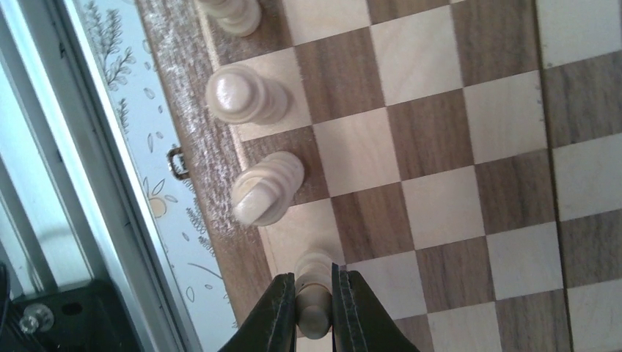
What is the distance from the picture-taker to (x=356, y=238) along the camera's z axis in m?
0.134

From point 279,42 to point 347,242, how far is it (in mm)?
85

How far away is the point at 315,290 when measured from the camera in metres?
0.079

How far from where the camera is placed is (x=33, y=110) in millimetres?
152

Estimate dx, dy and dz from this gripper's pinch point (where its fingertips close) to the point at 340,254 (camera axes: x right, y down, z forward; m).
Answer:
(0.010, -0.001, 0.040)

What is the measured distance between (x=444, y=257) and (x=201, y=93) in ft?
0.399

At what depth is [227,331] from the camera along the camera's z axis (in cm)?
17.3

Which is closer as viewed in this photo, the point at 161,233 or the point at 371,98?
the point at 371,98

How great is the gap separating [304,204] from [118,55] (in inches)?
4.48

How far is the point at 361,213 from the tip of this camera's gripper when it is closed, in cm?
4.5

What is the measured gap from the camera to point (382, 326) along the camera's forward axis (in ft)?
0.198

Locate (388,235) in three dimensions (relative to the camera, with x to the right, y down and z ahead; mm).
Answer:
(32, 24, 133)

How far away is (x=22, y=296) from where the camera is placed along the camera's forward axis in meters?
0.169

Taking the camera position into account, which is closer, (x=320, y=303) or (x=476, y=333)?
(x=320, y=303)

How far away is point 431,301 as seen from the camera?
0.137m

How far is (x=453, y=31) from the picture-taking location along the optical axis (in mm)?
117

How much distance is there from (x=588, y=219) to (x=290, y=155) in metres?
0.124

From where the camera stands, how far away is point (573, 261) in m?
0.130

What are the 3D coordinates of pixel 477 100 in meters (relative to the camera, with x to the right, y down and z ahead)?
(0.064, -0.030, 0.121)

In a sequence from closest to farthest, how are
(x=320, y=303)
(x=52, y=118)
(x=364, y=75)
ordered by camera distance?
(x=320, y=303), (x=364, y=75), (x=52, y=118)

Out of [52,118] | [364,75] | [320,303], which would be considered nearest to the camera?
[320,303]

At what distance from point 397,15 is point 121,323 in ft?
0.651

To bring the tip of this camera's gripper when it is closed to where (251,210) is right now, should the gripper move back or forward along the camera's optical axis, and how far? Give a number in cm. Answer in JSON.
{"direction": "back", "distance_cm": 1.9}

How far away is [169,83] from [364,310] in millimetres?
113

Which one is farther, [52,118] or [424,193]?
[52,118]

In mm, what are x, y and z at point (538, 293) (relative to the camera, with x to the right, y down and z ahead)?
(97, 49, 134)

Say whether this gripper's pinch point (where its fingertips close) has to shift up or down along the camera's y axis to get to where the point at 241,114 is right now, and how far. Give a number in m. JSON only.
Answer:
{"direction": "up", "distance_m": 0.051}
